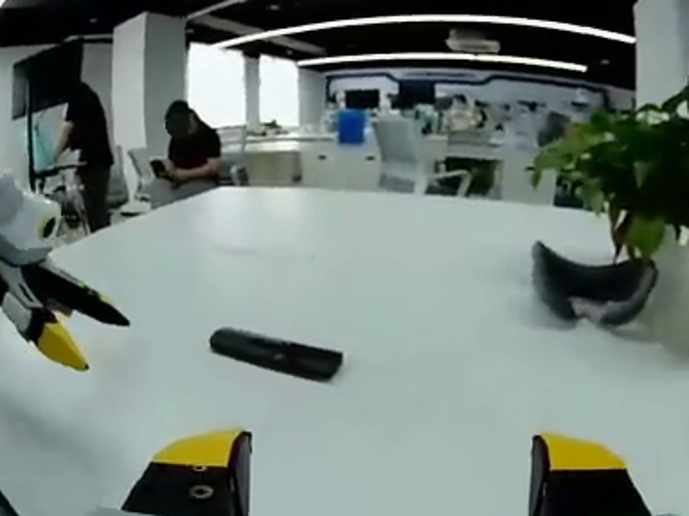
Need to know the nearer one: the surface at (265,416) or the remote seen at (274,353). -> The surface at (265,416) is closer to the camera.
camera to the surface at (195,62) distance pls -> Looks like 429.1 centimetres.
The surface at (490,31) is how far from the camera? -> It's 434.1 centimetres away.
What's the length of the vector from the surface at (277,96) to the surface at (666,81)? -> 481.8 centimetres or so.
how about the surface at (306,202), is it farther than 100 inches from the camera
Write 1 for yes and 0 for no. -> 0
